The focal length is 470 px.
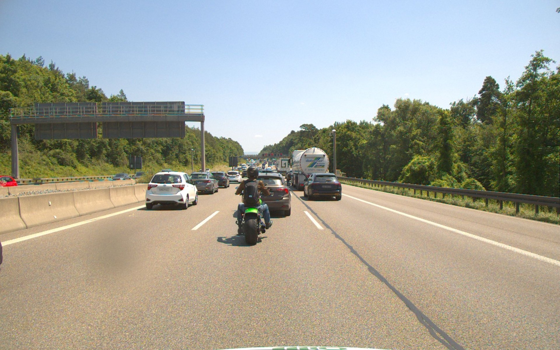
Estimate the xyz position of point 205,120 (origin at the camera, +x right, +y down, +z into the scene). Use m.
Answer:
(-9.25, -5.74, 55.10)

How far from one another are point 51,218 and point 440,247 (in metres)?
11.0

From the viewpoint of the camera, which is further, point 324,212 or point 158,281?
point 324,212

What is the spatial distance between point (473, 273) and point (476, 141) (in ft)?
203

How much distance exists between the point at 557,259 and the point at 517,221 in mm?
7187

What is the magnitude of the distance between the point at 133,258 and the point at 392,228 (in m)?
7.42

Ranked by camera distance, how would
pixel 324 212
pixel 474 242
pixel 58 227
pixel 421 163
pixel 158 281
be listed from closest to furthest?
pixel 158 281 < pixel 474 242 < pixel 58 227 < pixel 324 212 < pixel 421 163

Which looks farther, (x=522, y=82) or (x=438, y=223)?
(x=522, y=82)

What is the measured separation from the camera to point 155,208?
19681 millimetres

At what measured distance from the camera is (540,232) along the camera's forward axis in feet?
41.3

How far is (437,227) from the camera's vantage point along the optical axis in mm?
13439

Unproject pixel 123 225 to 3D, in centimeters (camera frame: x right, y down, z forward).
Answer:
(-463, 147, 1356)

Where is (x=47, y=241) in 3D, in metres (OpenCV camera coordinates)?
(-5.29, 1.48, 10.49)

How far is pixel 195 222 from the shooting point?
14.6 meters

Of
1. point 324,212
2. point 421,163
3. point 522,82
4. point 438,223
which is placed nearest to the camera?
point 438,223

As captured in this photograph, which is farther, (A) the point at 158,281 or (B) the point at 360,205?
(B) the point at 360,205

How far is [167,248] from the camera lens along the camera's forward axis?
955 cm

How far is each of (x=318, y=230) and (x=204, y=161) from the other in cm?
4302

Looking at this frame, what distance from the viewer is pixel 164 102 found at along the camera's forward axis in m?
55.2

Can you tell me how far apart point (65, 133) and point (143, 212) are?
4209 cm

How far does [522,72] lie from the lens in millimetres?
35528

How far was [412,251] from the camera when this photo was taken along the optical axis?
30.9ft

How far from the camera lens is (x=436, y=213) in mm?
17827
